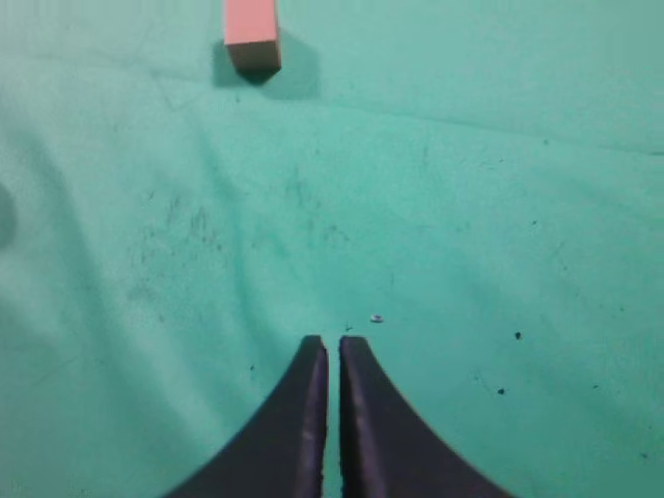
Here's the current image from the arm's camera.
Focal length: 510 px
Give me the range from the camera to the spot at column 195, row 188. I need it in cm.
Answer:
Maybe 32 cm.
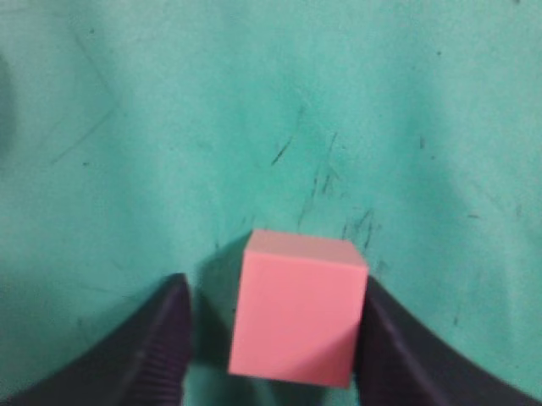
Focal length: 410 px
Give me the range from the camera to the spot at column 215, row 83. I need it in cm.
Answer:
Maybe 13 cm.
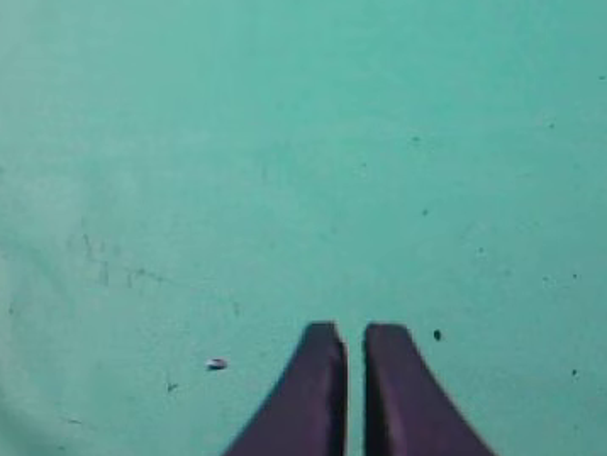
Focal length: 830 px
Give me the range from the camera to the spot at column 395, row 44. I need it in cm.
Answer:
Maybe 46 cm.
